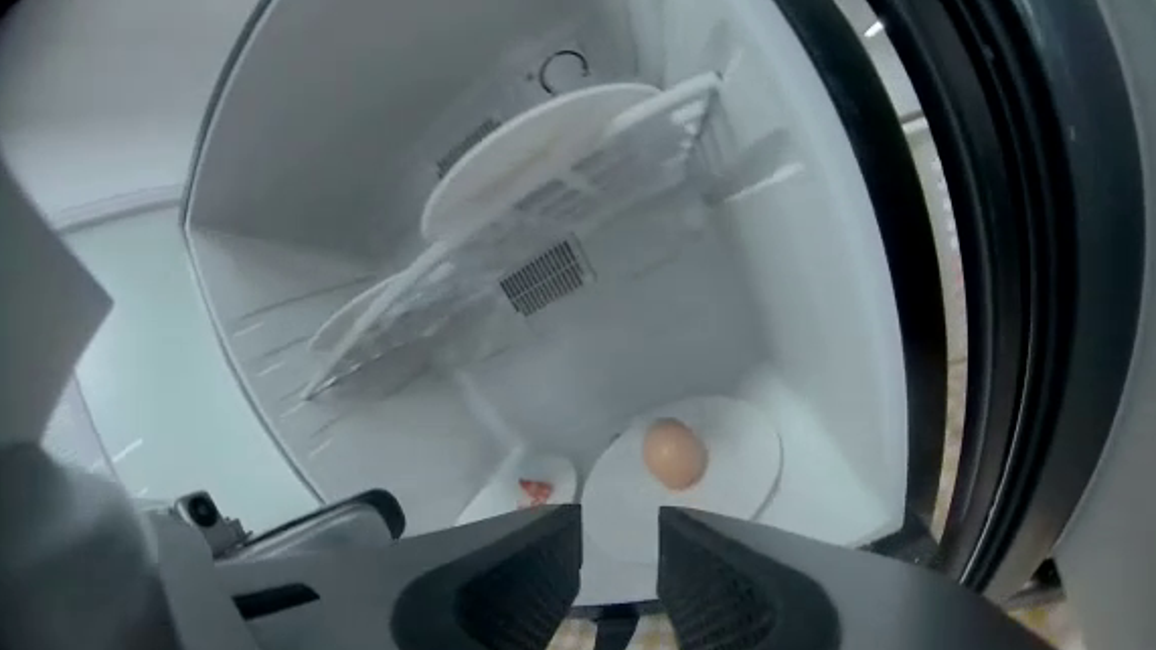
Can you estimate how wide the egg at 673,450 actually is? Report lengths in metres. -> 0.051
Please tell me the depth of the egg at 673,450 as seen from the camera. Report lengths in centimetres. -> 20.2
